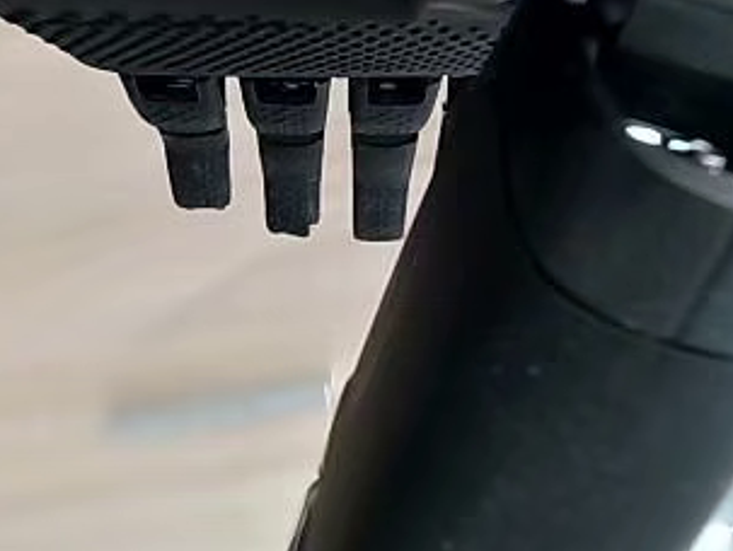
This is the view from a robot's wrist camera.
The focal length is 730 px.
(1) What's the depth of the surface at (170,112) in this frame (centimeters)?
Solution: approximately 14.6 cm
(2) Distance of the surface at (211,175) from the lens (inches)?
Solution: approximately 7.4 in
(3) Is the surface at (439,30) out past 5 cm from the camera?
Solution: yes
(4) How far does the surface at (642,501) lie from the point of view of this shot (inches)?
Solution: approximately 2.5 in
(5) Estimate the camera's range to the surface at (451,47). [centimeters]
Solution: approximately 8.5 cm
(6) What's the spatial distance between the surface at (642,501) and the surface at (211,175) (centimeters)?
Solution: approximately 14.8 cm
